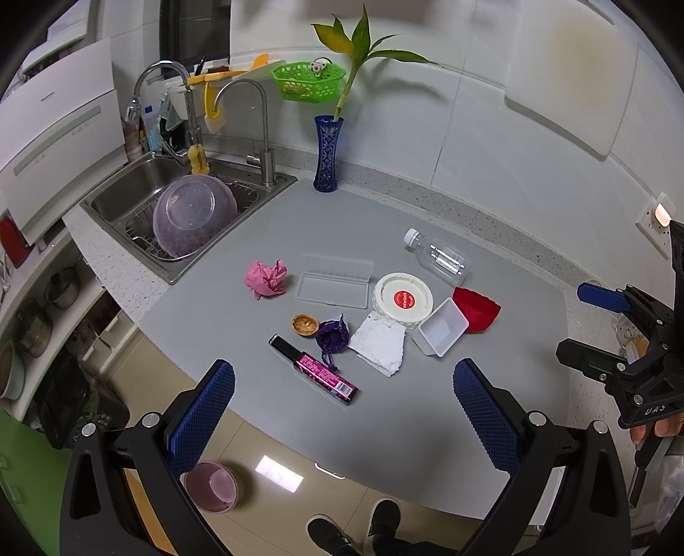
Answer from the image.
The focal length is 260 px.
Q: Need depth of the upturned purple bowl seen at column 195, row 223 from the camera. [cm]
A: 45.8
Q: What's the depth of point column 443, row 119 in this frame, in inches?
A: 16.2
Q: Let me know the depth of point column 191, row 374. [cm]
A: 29.6
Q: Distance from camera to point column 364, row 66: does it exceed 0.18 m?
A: Yes.
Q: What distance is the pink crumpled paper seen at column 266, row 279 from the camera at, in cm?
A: 35.6
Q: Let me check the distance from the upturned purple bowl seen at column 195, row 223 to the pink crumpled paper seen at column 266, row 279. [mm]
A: 250
